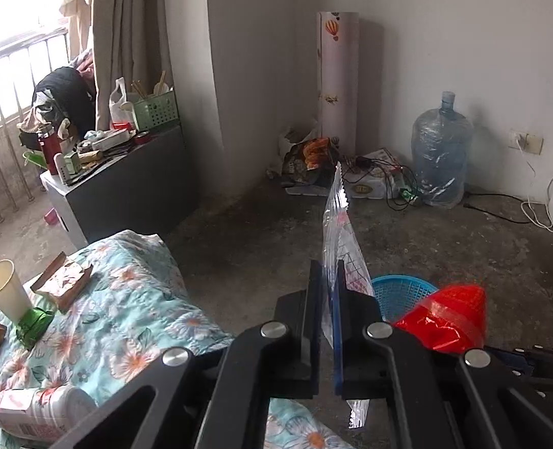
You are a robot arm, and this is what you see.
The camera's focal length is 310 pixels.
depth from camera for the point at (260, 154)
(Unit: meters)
approximately 1.555 m
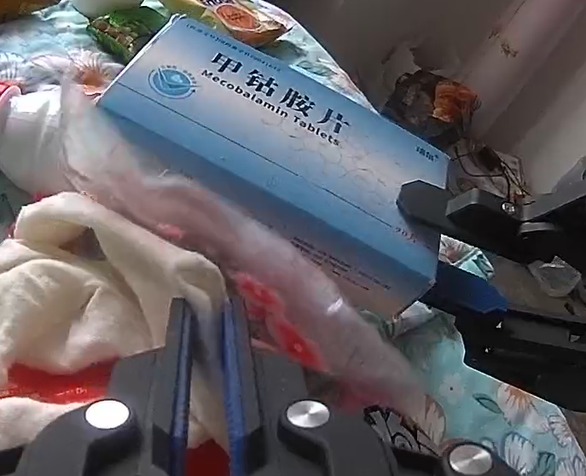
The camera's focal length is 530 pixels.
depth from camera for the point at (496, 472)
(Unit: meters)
approximately 0.071 m
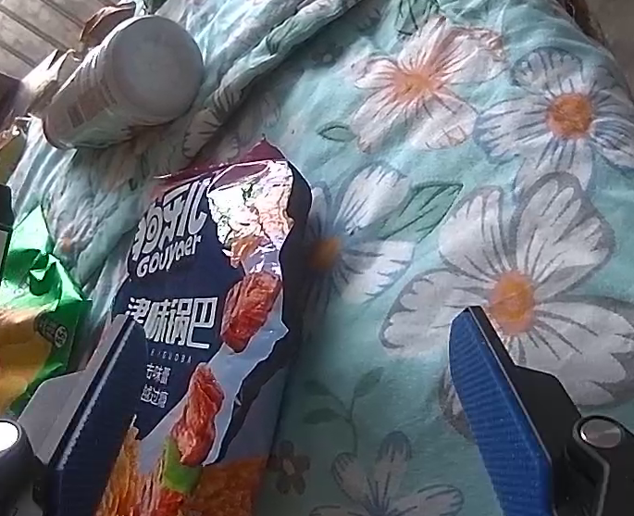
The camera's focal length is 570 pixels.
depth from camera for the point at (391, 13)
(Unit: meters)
approximately 0.245 m
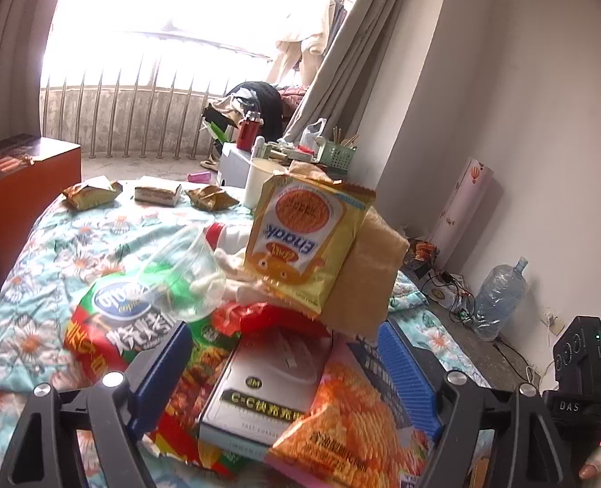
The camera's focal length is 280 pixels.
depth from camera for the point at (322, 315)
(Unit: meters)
approximately 0.207 m
